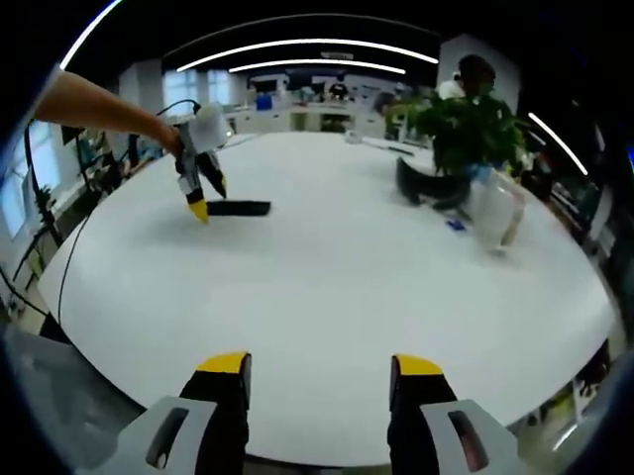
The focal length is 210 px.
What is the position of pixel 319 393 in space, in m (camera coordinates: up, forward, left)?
(-0.128, 0.162, -0.001)

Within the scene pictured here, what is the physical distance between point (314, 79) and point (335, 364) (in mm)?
4628

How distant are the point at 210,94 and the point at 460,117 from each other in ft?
17.14

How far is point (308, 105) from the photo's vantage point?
2.36 meters

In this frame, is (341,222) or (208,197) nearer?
(341,222)

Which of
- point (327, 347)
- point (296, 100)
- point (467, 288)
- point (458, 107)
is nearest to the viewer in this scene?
point (327, 347)

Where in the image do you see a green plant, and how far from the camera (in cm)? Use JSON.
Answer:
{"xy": [474, 127], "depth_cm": 28.6}

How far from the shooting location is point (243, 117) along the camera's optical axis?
2.14m

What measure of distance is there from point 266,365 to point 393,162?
682mm

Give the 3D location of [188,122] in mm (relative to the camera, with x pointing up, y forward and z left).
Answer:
(201, 226, 198)

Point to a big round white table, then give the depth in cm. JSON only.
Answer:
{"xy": [337, 257], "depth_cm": 29.2}

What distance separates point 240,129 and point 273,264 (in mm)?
2735

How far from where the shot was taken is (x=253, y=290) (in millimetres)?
247

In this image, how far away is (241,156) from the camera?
636 millimetres

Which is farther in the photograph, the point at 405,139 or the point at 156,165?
the point at 405,139

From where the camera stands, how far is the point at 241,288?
24.8 cm

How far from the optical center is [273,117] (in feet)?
7.02

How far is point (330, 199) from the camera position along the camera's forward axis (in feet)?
1.35

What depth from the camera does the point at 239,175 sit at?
0.51m

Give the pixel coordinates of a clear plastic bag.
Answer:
[496, 211]
